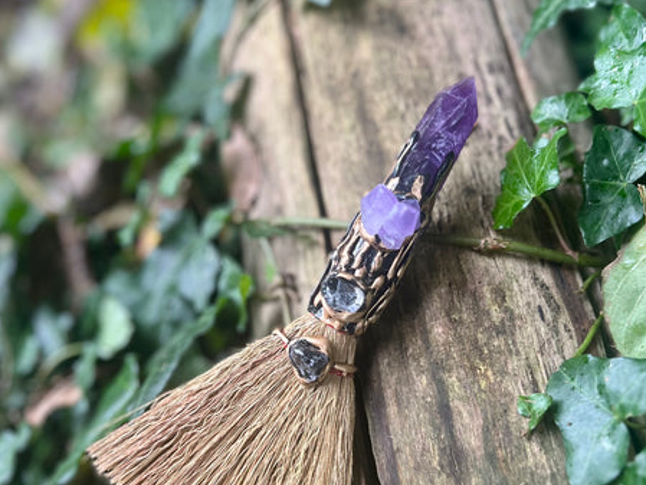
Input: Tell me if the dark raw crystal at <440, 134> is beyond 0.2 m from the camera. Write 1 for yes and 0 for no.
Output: 1
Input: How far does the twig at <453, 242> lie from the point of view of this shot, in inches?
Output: About 15.1 in.
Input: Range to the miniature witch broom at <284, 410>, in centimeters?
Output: About 35.9 cm.
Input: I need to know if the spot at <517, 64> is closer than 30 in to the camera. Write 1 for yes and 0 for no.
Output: 1
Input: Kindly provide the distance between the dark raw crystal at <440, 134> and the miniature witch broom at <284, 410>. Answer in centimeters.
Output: About 11.2 cm.
